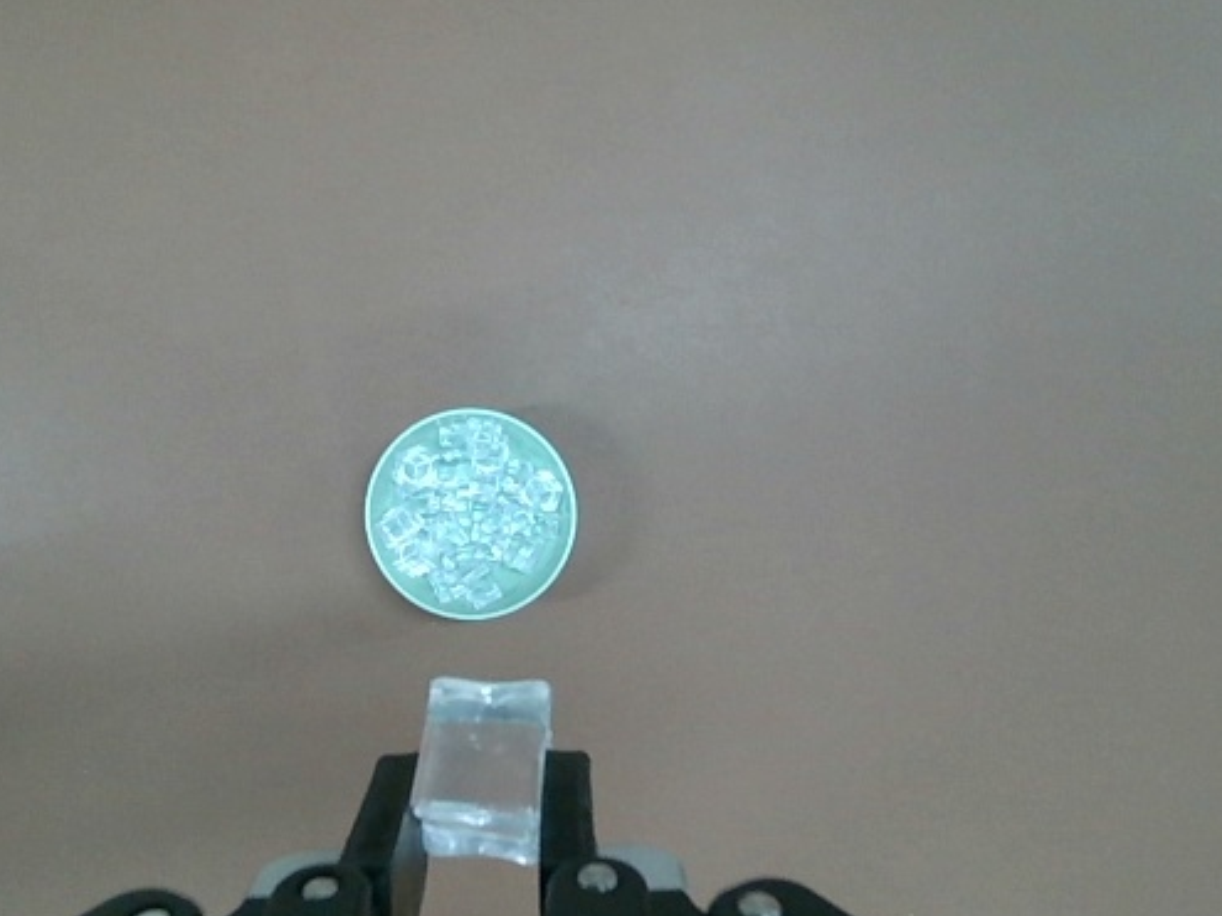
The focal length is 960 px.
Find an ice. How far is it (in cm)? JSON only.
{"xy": [485, 727], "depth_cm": 15.8}
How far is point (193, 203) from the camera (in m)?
0.655
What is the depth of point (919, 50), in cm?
64.2
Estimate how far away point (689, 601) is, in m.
0.657
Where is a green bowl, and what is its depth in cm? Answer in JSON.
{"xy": [519, 588], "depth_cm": 61.7}
